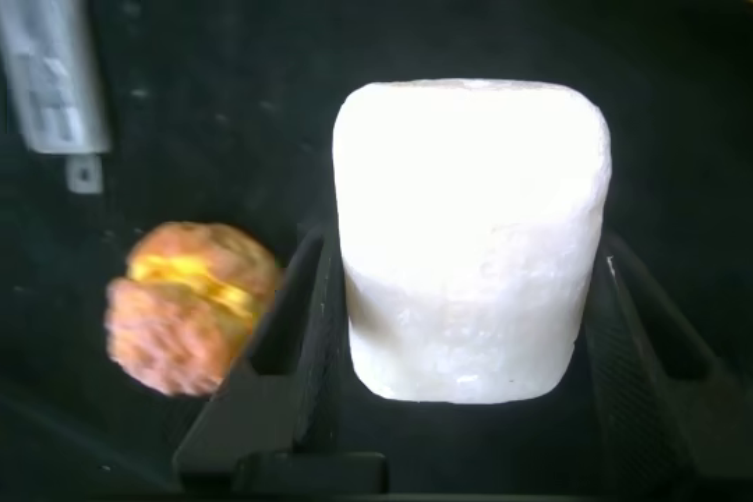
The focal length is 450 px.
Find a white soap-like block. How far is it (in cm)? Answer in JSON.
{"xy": [473, 158], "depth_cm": 9.7}
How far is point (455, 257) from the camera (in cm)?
10.7
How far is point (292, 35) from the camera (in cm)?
18.9
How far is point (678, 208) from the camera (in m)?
0.175
